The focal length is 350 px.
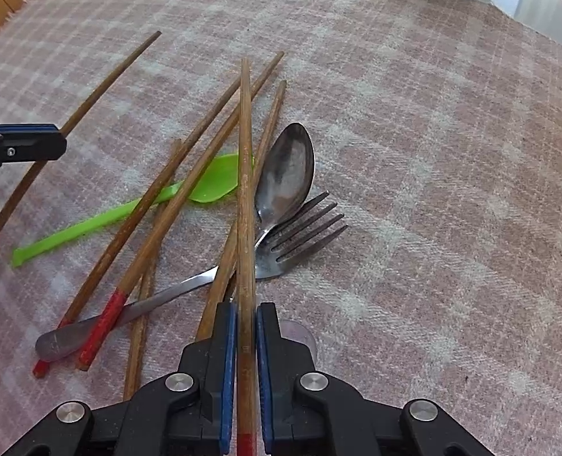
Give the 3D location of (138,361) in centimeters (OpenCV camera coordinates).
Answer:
(-7.0, 6.8, 15.8)

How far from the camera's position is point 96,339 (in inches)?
5.88

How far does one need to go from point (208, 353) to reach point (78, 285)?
5.09 inches

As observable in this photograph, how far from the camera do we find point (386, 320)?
0.504ft

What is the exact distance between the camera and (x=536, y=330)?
139 mm

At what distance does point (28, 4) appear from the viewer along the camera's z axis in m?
0.344

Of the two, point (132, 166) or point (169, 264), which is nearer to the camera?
point (169, 264)

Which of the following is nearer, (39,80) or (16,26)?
(39,80)

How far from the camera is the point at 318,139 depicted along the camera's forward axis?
0.191 metres

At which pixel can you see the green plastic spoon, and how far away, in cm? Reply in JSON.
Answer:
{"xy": [107, 219], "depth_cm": 18.6}

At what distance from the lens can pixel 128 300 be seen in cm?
17.1

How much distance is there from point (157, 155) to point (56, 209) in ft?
0.262

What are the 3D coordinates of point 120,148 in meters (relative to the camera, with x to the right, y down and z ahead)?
(-0.103, -0.052, 0.209)

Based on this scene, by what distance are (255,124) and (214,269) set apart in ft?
0.291

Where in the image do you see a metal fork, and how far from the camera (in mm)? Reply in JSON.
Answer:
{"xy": [269, 262], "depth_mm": 169}

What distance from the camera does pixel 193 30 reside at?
0.241 metres

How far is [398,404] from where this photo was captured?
0.139 metres

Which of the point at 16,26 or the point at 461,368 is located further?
the point at 16,26

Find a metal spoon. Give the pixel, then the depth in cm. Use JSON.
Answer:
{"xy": [287, 174], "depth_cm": 16.8}

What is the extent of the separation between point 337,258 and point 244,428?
90mm
